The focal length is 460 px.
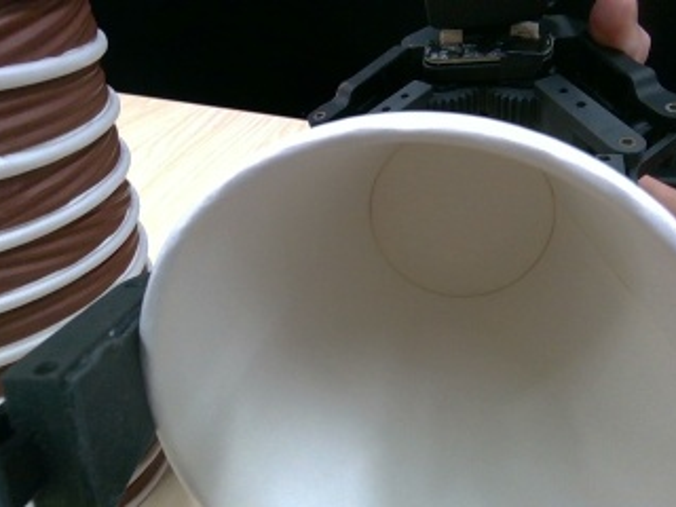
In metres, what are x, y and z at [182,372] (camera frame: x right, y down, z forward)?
(-0.023, 0.018, 0.069)

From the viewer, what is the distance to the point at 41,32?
0.092m

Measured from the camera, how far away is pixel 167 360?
66 mm

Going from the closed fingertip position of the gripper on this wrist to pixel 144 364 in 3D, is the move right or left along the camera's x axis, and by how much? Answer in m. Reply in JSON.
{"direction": "left", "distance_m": 0.042}

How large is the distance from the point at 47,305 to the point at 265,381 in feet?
0.211

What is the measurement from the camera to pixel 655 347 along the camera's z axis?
0.059 meters

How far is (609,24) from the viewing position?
153mm

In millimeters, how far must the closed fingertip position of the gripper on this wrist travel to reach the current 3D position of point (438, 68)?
100

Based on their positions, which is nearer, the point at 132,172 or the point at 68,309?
the point at 68,309

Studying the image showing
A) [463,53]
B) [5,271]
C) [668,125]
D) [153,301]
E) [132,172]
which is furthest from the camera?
[132,172]

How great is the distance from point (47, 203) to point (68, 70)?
29 mm

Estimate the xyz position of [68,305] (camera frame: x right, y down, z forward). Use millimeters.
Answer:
(-66, 13, 115)

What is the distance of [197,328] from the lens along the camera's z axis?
6.9cm

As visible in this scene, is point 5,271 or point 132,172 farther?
point 132,172

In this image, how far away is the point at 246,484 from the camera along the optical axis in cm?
7.4

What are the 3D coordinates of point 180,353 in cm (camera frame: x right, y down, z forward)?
(-2.3, 1.5, 6.8)

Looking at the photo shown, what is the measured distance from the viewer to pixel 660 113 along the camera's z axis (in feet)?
0.438

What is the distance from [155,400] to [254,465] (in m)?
0.021

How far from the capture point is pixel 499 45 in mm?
167

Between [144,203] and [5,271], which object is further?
[144,203]

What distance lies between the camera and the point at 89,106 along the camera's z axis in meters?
0.110

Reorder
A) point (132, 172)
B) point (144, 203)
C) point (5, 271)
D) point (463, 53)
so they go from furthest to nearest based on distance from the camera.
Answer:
point (132, 172)
point (144, 203)
point (463, 53)
point (5, 271)

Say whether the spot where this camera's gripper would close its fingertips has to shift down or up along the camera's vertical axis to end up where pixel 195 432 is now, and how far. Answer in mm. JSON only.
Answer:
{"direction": "down", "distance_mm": 20}

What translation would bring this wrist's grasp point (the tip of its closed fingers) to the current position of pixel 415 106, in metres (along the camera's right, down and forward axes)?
(0.014, -0.062, 0.055)

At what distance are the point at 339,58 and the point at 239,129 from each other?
0.671 ft

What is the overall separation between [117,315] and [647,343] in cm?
7.3

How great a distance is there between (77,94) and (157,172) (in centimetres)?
29.6
